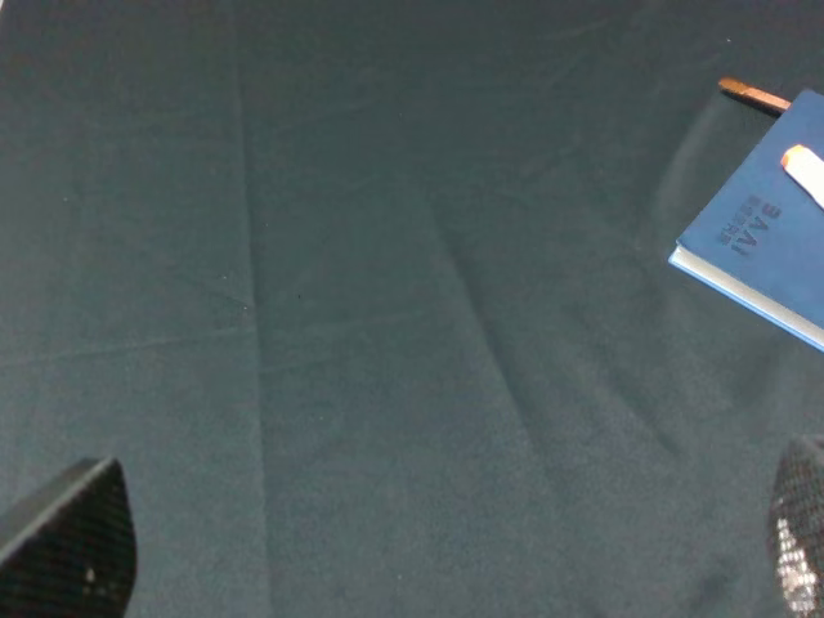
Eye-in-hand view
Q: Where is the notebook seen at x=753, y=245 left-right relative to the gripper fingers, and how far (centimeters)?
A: Taken left-right from the claw, the notebook seen at x=753, y=245 is located 18.0 cm right.
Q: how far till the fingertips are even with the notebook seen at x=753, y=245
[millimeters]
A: Moving straight along its axis, the tool tip reaches the level of the notebook seen at x=753, y=245 after 303 mm.
